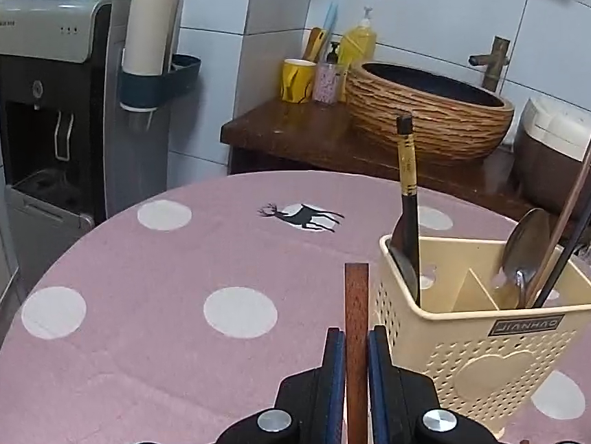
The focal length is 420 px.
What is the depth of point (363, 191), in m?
0.662
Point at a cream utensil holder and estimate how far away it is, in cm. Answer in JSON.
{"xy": [487, 328], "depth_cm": 21.2}
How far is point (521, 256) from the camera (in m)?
0.269
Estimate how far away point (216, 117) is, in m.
0.870
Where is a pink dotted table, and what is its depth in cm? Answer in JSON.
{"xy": [164, 266], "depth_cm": 40.9}
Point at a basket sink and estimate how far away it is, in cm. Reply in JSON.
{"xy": [425, 115], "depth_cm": 76.1}
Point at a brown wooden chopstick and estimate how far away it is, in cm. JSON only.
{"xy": [357, 308], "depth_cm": 11.6}
